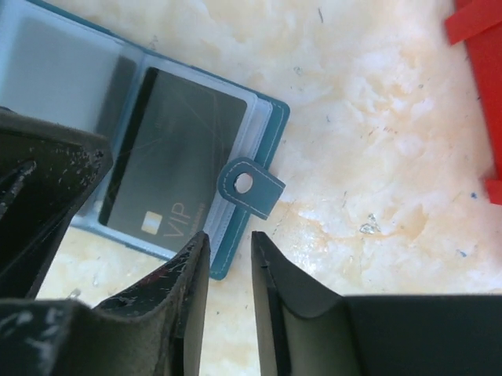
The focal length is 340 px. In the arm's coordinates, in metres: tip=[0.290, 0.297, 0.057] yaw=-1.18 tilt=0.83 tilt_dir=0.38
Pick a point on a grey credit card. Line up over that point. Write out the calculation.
Grey credit card: at (185, 121)
Where the gripper would land: (231, 226)
Offset right in the picture ≈ -0.023 m
Offset up in the picture ≈ 0.054 m
Picture right, in the arm's axes = (cos(yaw), sin(yaw)) = (cos(-1.18), sin(-1.18)) = (0.381, -0.925)
Picture up, in the arm's axes = (-sin(yaw), cos(yaw)) = (0.925, 0.381)
Move = offset right × picture right + offset up × picture up = -0.023 × (0.381, -0.925) + 0.054 × (0.925, 0.381) = (0.041, 0.042) m
New position = tip + move = (0.290, 0.297) + (0.041, 0.042) = (0.331, 0.339) m
Length of the move = √(0.041² + 0.042²) = 0.059 m
Lined up before the move (within 0.02 m)? 0.059 ≥ 0.02, so no
